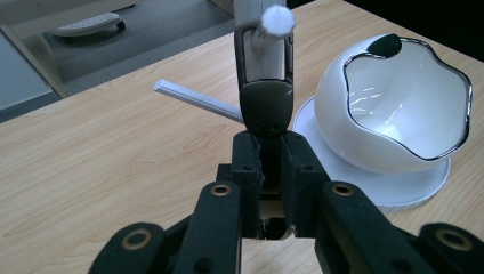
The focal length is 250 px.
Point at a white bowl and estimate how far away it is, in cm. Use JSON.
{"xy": [394, 96], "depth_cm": 27.3}
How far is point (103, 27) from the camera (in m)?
1.55
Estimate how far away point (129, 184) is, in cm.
27.3
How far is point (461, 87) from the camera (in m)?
0.22
